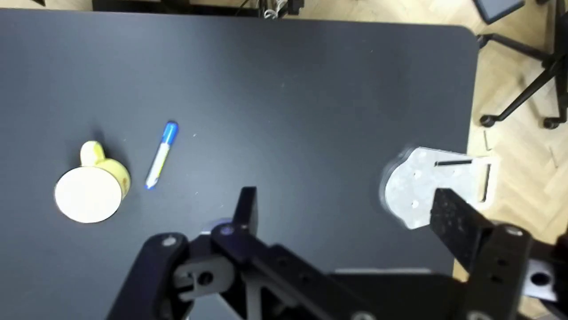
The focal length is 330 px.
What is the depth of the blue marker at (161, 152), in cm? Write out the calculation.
Physical size ≈ 13.0 cm
Opposite edges: (149, 188), (173, 122)
Apparent size = sqrt((173 - 149)^2 + (188 - 122)^2) = 70 px
Distance = focal length * physical size / apparent size = 330 * 13.0 / 70 = 61.3 cm
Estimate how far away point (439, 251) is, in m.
0.799
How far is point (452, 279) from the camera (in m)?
0.095
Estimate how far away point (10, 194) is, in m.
0.561
